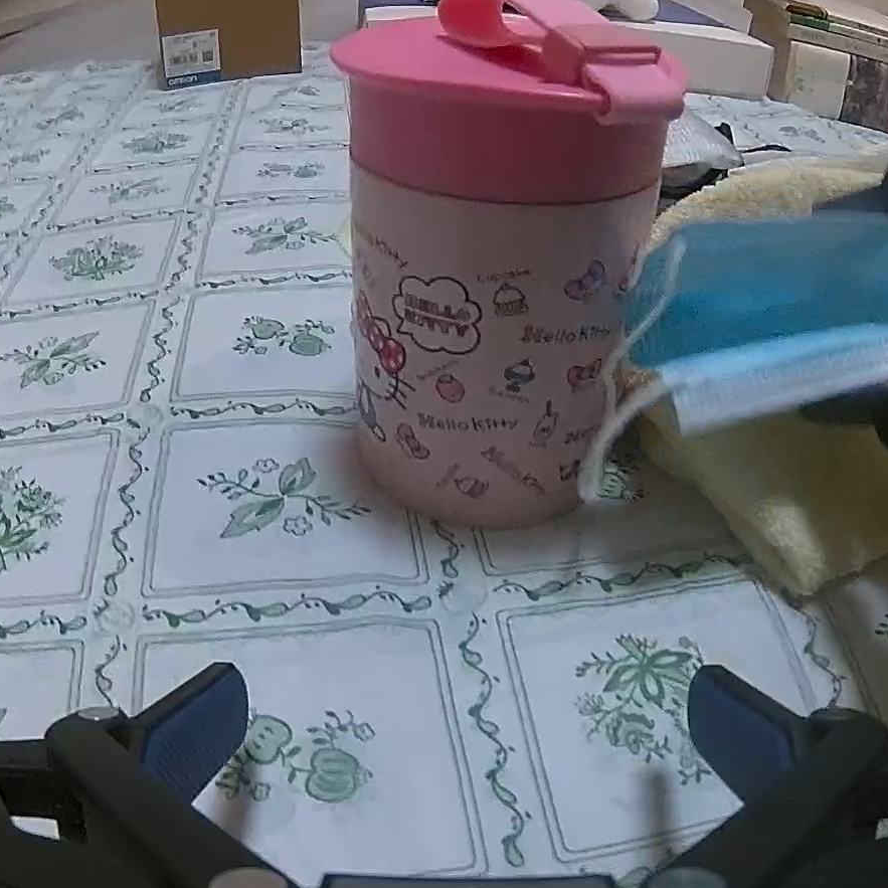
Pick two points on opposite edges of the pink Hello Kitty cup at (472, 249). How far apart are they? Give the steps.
Physical size ~ 7.3 cm
Edge pixels: (350, 218), (627, 290)
Size in the image = sqrt((627 - 350)**2 + (290 - 218)**2) = 286 px
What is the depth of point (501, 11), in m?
0.153
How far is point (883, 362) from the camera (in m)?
0.179
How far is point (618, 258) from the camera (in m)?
0.174
